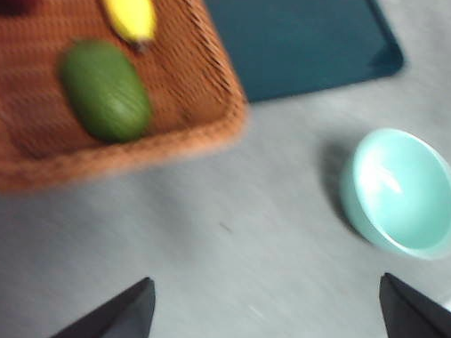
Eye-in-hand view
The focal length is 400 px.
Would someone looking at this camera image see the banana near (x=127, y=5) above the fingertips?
yes
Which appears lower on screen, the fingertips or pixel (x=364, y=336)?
pixel (x=364, y=336)
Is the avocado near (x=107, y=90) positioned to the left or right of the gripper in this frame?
left
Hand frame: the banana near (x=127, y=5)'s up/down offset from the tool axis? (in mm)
up: 96
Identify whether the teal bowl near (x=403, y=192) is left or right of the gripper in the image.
right
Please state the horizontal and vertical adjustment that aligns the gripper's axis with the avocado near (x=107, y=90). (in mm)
left: 111; up: 38
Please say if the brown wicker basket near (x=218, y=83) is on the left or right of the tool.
left
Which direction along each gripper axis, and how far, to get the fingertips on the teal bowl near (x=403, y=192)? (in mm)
right: 144; down: 85; forward: 304
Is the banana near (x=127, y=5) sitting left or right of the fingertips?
left
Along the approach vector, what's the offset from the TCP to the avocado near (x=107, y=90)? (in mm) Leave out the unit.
178
